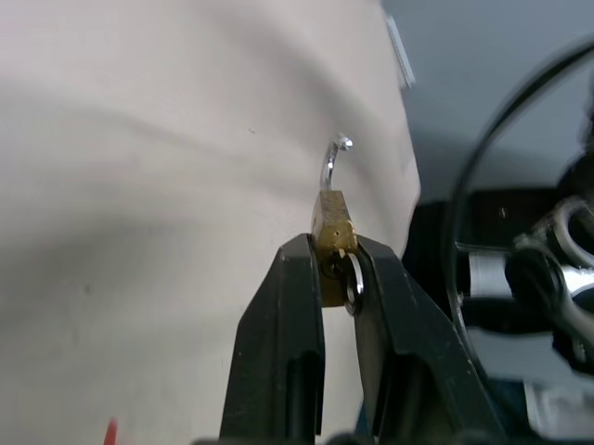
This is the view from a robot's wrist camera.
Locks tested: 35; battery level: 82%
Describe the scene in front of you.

Your two dark gripper fingers are holding a small brass padlock with a silvery metal shackle. Behind it is a pale, plain surface with a few small dark specks. On the right, out of focus, are dark and silvery equipment parts and a curving black cable, against a grey-blue background.

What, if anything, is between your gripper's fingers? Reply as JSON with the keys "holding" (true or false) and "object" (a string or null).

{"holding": true, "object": "small brass padlock"}

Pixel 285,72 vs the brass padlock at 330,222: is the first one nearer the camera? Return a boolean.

false

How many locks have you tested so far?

35 locks

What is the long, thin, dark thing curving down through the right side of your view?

A black cable

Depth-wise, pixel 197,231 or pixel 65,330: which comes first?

Closer: pixel 65,330

